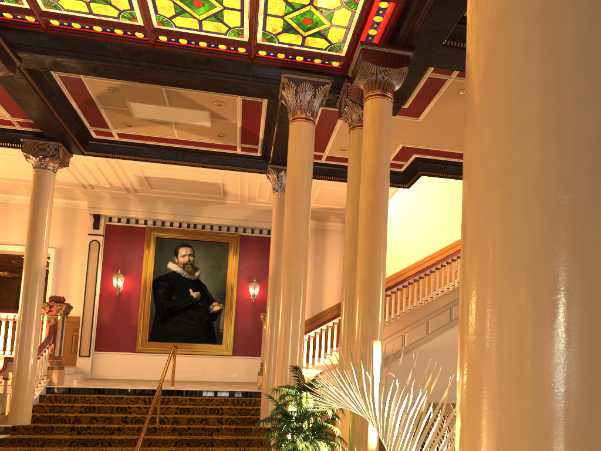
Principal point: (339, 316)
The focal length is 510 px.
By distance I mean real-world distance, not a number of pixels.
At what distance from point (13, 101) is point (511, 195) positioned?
977 cm

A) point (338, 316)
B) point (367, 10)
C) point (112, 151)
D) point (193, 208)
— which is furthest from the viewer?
point (193, 208)

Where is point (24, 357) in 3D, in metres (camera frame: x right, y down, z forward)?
(-5.41, 0.70, 8.74)

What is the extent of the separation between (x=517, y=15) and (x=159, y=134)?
9448 mm

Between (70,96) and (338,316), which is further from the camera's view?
(338,316)

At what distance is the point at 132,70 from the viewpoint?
6.69 m

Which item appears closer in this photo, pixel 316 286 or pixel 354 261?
pixel 354 261

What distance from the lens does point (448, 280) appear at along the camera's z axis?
11814mm

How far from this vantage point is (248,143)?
31.4 ft

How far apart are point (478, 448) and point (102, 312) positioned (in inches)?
562

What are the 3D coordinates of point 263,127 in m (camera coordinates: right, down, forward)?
(-1.38, -3.27, 8.80)

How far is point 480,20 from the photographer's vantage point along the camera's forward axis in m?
1.13

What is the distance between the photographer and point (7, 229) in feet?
44.5

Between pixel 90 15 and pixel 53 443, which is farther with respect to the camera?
pixel 53 443

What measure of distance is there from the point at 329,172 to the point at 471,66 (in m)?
9.65

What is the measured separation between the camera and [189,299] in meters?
14.1

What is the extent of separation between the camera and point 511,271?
1004 millimetres

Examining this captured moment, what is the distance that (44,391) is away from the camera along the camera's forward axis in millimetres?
9731

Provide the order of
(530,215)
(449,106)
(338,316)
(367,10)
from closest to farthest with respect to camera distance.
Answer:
(530,215)
(367,10)
(449,106)
(338,316)

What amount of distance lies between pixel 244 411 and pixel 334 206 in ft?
20.6

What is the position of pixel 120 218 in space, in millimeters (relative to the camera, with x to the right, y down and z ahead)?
(-6047, -2667, 13934)

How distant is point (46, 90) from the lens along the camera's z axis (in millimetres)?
7575

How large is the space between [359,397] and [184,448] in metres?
7.94
